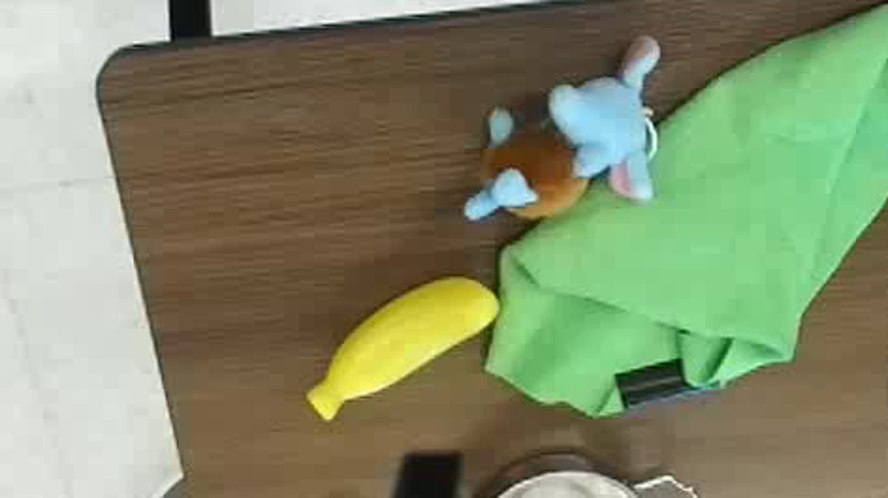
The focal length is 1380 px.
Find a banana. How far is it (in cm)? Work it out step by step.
Location: (435, 312)
Opposite edges: (306, 395), (484, 285)
Size in pixels = √((484 − 306)² + (395 − 285)²) = 209 px
Physical size ≈ 9.9 cm
Depth = focal length × physical size ÷ size in pixels = 1380 × 9.9 ÷ 209 = 65.4 cm
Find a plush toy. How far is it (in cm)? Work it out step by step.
Location: (544, 158)
Opposite edges: (488, 128), (653, 128)
Size in pixels = 653 − 488 = 165 px
Physical size ≈ 7.5 cm
Depth = focal length × physical size ÷ size in pixels = 1380 × 7.5 ÷ 165 = 62.7 cm
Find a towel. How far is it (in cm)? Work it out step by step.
Location: (644, 284)
Opposite edges: (678, 108), (821, 286)
Size in pixels = √((821 − 678)² + (286 − 108)²) = 228 px
Physical size ≈ 10.7 cm
Depth = focal length × physical size ÷ size in pixels = 1380 × 10.7 ÷ 228 = 64.8 cm
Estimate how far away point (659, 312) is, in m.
0.65
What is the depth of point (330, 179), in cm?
62.3
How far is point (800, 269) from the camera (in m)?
0.65
